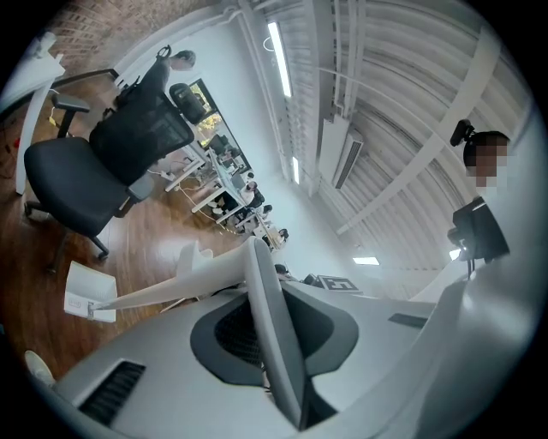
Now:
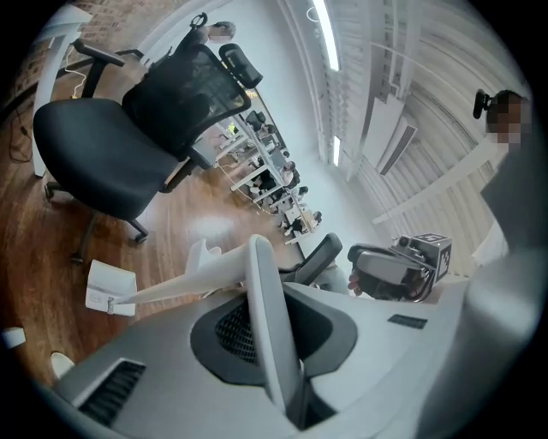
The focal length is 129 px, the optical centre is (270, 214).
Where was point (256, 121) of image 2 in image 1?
[219, 145]
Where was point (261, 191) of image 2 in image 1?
[225, 211]
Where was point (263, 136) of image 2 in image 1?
[224, 159]
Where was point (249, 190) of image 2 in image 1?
[212, 211]
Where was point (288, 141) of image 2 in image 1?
[252, 163]
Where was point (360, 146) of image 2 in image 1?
[316, 164]
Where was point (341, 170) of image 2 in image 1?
[303, 187]
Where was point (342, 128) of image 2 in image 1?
[301, 148]
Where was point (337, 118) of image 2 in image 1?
[297, 140]
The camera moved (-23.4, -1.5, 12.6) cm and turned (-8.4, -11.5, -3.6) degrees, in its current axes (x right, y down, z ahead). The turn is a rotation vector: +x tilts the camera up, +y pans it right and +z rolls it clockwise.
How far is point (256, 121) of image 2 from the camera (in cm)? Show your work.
Match in image 1: (219, 145)
Lens distortion: too large to triangulate
Depth ≈ 245.5 cm
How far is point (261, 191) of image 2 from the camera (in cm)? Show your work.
Match in image 1: (225, 211)
Lens distortion: small
Corrected for the turn = (225, 211) rotated by (8.4, 11.5, 3.6) degrees = (253, 190)
Disparity in x = 253 − 261 = -8 px, too small to triangulate
Depth ≈ 272.4 cm
